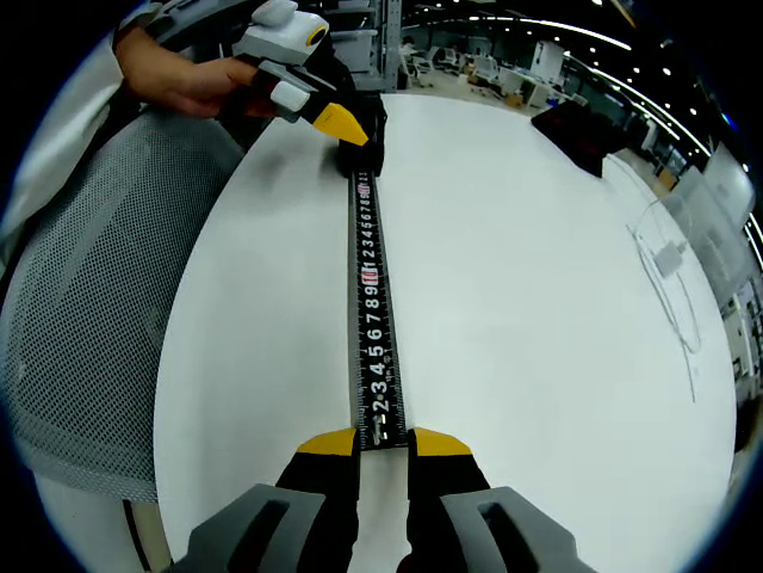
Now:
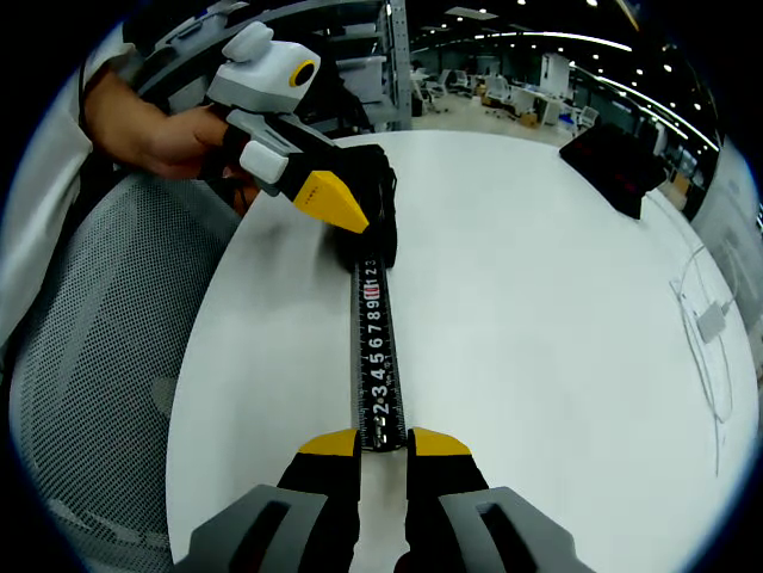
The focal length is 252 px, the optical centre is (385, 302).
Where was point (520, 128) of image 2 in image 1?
[504, 106]
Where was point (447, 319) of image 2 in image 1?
[426, 212]
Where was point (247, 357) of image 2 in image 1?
[257, 242]
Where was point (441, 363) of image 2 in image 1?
[423, 239]
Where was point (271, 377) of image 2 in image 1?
[280, 252]
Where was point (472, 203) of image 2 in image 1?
[448, 146]
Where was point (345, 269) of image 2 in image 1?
[343, 176]
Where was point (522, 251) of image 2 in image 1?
[488, 179]
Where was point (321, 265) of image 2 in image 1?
[321, 179]
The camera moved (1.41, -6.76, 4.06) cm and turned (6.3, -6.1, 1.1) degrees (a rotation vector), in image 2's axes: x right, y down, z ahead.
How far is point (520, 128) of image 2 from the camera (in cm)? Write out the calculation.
Same point in image 1: (504, 106)
Lens distortion: too large to triangulate
Depth by eye: about 238.2 cm
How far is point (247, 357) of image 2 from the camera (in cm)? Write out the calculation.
Same point in image 1: (257, 242)
Lens distortion: too large to triangulate
Depth by eye: about 16.2 cm
